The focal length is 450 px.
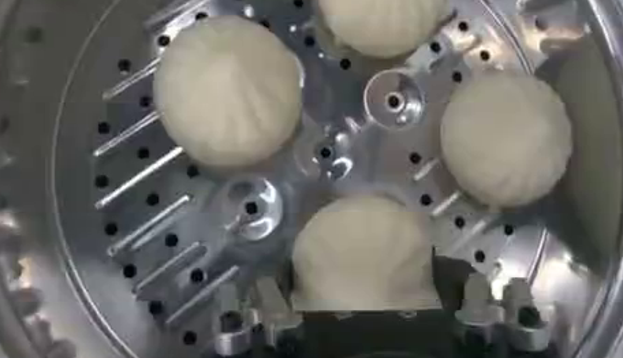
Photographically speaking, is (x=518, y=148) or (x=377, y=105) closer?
(x=518, y=148)

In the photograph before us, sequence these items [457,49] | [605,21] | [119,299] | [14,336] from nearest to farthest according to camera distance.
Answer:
[14,336] < [605,21] < [119,299] < [457,49]

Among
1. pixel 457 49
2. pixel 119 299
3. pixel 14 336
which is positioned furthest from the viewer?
pixel 457 49

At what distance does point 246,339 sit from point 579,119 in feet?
0.638

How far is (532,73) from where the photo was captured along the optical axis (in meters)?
0.244

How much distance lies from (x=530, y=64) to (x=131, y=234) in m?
0.236

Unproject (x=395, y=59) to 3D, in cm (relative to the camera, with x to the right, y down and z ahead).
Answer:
(4.9, -7.0, 25.6)

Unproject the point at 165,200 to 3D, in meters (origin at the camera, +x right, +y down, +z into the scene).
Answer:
(-0.075, 0.011, 0.238)

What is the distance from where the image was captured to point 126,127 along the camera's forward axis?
0.242 m

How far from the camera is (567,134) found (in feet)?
0.702

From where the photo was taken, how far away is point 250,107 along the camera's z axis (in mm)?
209

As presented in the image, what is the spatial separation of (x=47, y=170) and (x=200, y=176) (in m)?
0.071

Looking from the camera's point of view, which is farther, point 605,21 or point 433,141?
point 433,141

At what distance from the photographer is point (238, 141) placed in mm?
213

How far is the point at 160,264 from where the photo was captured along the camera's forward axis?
23.4 cm

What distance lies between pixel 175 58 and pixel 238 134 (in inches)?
1.84

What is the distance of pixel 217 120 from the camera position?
20.9cm

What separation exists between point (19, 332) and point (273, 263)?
11.0 cm

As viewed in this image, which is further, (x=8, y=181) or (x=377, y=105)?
(x=377, y=105)

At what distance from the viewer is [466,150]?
0.761 ft

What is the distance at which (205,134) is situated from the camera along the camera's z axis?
212mm

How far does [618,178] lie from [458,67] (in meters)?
0.106

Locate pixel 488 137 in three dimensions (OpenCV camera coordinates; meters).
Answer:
(0.091, -0.021, 0.222)
